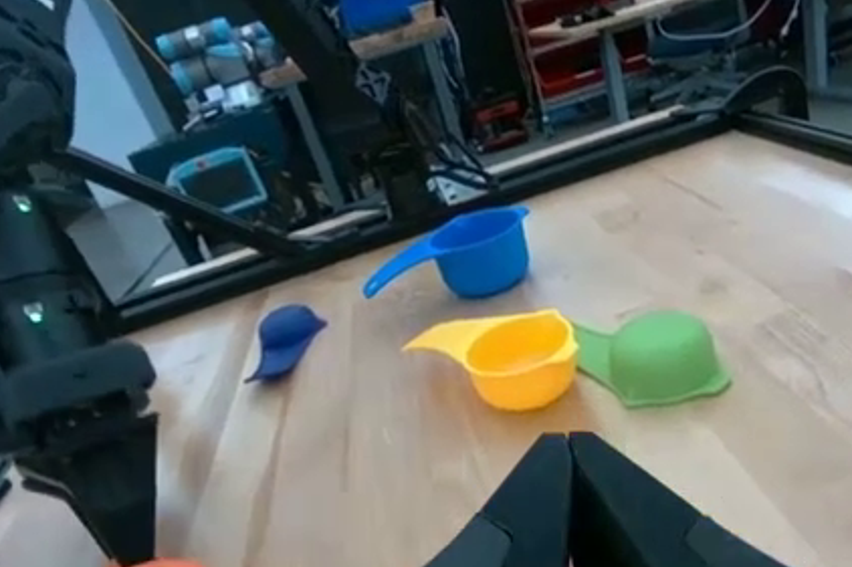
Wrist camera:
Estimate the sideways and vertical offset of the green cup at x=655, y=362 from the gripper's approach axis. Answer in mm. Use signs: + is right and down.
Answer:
[70, 71]
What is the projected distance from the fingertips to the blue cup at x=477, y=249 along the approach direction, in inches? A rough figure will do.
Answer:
16
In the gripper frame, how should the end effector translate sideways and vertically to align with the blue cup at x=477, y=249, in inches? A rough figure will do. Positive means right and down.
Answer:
[-1, 2]
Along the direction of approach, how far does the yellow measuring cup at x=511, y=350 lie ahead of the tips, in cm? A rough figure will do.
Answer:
27
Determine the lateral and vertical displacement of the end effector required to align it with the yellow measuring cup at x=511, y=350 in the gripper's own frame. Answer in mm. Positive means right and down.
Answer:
[-4, 84]
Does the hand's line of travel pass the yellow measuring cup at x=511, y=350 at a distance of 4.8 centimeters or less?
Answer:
no
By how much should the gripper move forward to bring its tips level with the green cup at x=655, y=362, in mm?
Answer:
220
